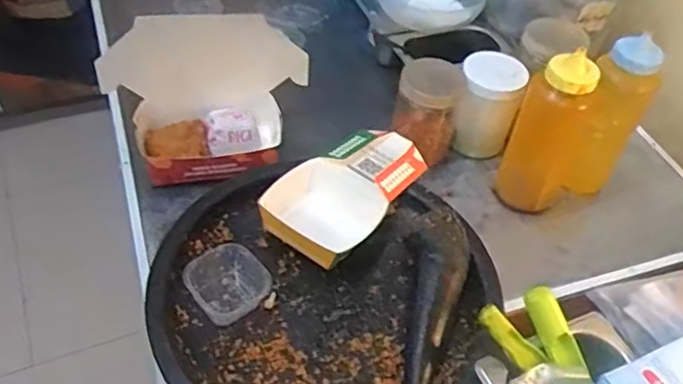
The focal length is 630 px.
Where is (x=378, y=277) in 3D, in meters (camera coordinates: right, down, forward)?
(0.041, 0.094, 0.694)

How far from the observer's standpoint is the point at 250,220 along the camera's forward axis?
2.338 feet

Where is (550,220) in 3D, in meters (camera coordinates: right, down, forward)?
(0.286, 0.040, 0.858)

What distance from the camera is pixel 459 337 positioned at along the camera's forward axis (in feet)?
2.17

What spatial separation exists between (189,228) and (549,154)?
0.46m

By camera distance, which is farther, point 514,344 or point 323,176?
point 323,176

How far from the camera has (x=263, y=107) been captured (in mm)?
894

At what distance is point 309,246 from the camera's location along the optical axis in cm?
67.2

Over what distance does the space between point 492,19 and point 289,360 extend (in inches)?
23.91

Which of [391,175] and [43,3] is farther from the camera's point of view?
[43,3]

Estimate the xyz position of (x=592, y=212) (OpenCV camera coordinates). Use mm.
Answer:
(382, 31, 956)

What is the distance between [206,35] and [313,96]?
0.788 ft

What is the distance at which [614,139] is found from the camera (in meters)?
0.80

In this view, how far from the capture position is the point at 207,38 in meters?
0.76

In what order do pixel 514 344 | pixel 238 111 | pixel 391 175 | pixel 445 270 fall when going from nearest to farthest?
pixel 514 344, pixel 445 270, pixel 391 175, pixel 238 111

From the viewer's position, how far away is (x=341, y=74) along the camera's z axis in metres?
1.02

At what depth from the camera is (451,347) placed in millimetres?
653

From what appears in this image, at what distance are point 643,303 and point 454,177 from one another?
0.993 feet

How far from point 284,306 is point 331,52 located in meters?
0.51

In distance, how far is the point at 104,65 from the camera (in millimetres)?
768

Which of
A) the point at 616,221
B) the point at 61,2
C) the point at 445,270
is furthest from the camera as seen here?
the point at 61,2

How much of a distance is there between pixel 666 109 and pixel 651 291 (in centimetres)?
49.7

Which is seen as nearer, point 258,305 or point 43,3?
point 258,305
